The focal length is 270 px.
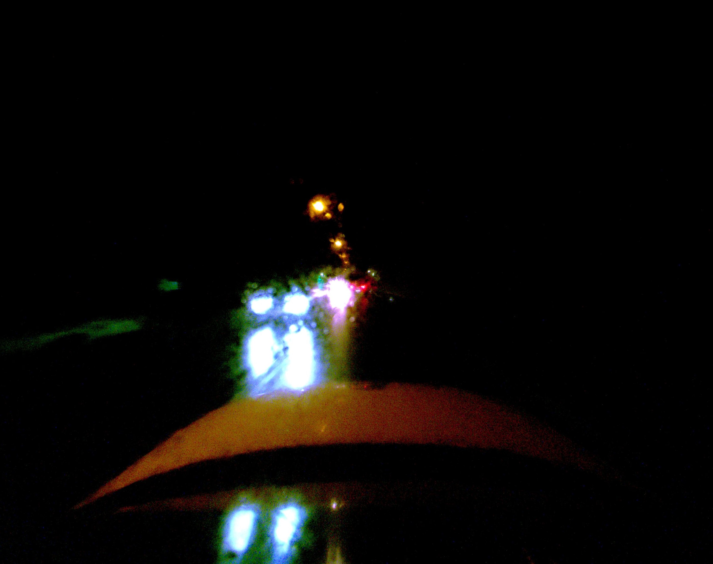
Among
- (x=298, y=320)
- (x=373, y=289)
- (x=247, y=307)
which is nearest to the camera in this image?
(x=298, y=320)

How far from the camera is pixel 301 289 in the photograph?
12.8 metres

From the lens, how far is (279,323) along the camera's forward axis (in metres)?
12.5

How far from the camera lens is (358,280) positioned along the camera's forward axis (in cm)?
2909

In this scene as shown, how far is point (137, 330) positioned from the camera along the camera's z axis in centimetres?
771

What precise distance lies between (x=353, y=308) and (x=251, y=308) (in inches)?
578

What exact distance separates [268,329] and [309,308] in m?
2.09

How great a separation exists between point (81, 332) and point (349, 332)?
6579 millimetres

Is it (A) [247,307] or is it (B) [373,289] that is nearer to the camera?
(A) [247,307]

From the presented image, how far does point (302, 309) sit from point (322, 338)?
5.48 metres

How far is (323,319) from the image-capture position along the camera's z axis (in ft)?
35.9

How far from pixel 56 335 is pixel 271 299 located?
7.15 meters

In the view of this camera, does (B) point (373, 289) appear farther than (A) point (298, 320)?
Yes

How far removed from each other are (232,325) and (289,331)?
286 centimetres

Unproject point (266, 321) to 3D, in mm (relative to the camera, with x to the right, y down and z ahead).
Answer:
(-4412, 1892, 12399)

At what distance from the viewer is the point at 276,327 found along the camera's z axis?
488 inches

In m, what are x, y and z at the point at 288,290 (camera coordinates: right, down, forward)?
(-3.43, 0.48, 12.63)

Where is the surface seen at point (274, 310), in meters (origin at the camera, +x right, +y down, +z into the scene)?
(-4.09, 1.38, 12.51)

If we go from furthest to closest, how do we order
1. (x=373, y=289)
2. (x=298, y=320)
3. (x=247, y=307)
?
(x=373, y=289) > (x=247, y=307) > (x=298, y=320)

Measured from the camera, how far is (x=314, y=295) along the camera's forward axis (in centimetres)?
1309

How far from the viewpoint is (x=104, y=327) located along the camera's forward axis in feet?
22.7

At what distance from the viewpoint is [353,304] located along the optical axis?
94.9ft
